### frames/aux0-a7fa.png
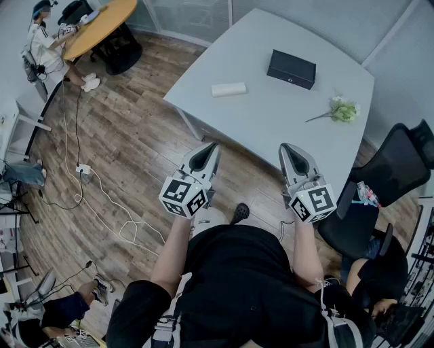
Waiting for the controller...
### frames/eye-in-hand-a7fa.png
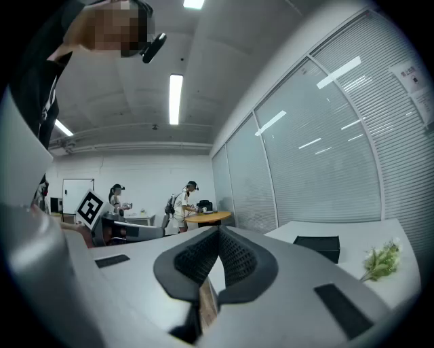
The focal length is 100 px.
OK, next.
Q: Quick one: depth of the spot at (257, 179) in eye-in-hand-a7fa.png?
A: about 5.2 ft
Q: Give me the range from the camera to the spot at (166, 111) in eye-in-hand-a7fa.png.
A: about 8.7 ft
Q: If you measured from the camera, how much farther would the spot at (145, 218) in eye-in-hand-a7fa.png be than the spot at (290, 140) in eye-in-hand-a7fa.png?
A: about 4.1 ft
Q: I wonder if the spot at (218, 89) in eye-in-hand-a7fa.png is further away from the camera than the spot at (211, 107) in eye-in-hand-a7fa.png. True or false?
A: false
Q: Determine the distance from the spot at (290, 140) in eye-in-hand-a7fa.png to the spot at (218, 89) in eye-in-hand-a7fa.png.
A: about 7.9 ft
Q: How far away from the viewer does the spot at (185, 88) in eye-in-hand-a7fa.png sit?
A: about 6.9 ft
